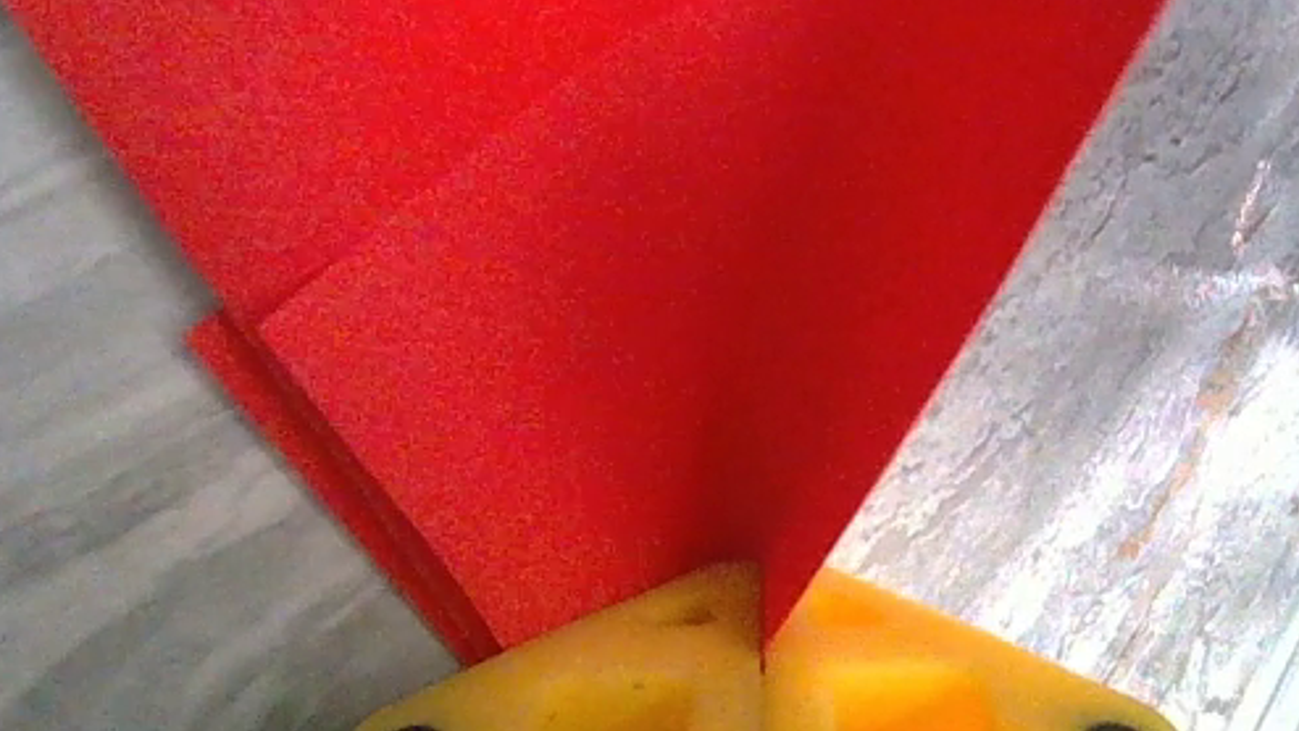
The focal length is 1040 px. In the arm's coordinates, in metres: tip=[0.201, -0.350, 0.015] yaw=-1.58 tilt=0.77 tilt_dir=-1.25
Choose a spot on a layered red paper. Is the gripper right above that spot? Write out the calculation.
Layered red paper: pixel (603, 9)
Where the gripper would land: (735, 608)
Gap right in the image ≈ -0.013 m
Gap up in the image ≈ 0.054 m
Image right, in the arm's axes = (cos(yaw), sin(yaw)) = (cos(-1.58), sin(-1.58)) = (-0.009, -1.000)
Image up, in the arm's axes = (-sin(yaw), cos(yaw)) = (1.000, -0.009)
Move = gap right × image right + gap up × image up = -0.013 × (-0.009, -1.000) + 0.054 × (1.000, -0.009) = (0.054, 0.013) m
Target = tip + move = (0.201, -0.350) + (0.054, 0.013) = (0.255, -0.337) m
Length of the move = √(0.054² + 0.013²) = 0.056 m
Lined up (within 0.02 m)? 0.056 ≥ 0.02, so no
